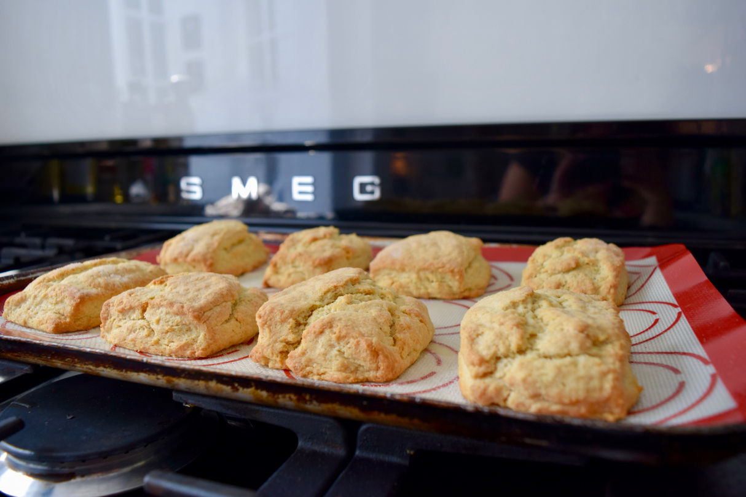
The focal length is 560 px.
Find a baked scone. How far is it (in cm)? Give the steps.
Location: (342, 330)
Opposite edges: (259, 328), (433, 330)
Span in pixels = sqrt((433 - 259)^2 + (330 - 328)^2) = 174 px
Actual span ≈ 9.5 cm
Distance = focal length * actual span / span in pixels = 560 * 9.5 / 174 = 30.6 cm
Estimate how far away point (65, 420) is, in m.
0.296
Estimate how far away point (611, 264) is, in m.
0.380
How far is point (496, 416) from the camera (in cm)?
24.0
